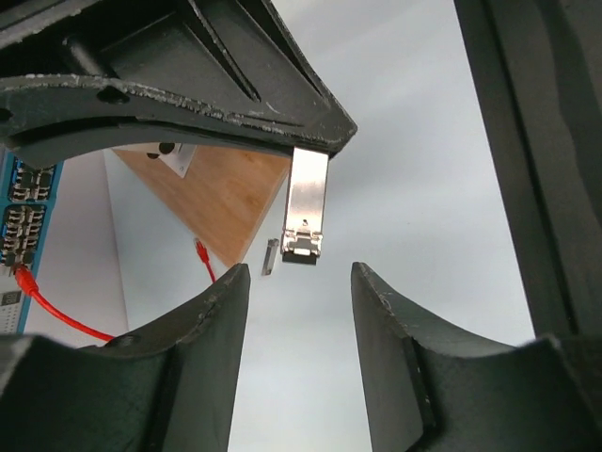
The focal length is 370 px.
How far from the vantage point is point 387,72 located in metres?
0.436

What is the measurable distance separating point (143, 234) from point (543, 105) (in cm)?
64.9

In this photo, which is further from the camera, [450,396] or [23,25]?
[23,25]

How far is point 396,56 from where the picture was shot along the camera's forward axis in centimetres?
43.0

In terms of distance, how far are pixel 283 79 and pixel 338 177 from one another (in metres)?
0.356

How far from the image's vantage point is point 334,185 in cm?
47.7

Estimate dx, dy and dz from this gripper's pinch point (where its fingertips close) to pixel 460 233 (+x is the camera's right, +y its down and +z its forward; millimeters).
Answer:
(172, -13, 248)

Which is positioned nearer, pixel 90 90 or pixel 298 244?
pixel 90 90

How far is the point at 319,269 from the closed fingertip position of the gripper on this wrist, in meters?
0.346

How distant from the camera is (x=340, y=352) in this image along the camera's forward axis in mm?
478

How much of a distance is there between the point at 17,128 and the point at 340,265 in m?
0.394

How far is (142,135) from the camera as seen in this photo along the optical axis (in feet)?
0.429

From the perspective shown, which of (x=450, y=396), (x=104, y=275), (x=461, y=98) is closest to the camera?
(x=450, y=396)

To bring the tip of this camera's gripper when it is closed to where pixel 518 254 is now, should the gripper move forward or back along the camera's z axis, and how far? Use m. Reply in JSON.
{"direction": "forward", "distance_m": 0.219}

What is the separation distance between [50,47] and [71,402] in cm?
10.4

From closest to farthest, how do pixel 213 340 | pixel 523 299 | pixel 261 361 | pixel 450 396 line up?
pixel 450 396 → pixel 213 340 → pixel 523 299 → pixel 261 361

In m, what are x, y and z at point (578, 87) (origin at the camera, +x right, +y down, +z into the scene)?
(0.254, -0.131, 0.337)

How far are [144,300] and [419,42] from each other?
2.054ft

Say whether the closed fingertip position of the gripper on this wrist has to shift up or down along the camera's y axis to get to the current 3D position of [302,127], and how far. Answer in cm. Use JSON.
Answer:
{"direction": "up", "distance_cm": 5.1}

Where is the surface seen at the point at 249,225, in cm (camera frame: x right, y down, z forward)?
(-7.9, -0.5, 53.8)

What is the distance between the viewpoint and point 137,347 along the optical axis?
0.068m

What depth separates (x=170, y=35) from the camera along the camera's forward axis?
0.116 metres

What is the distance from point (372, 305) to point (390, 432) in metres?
0.032

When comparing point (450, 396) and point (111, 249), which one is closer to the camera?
point (450, 396)

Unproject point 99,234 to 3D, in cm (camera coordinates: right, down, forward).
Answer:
(-40.6, 1.0, 72.4)

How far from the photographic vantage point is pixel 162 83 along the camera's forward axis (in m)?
0.112

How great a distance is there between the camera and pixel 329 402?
0.489 metres
